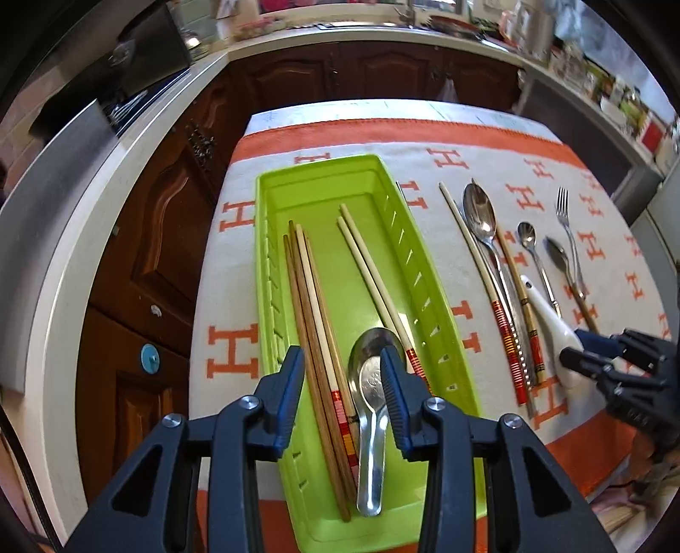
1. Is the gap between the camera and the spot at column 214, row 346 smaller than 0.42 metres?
yes
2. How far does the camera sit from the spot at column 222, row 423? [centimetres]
7 centimetres
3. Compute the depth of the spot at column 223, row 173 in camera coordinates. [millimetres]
555 millimetres
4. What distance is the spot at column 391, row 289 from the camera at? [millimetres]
208 millimetres
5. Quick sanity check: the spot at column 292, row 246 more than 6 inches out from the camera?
yes
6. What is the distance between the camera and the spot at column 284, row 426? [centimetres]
7 centimetres
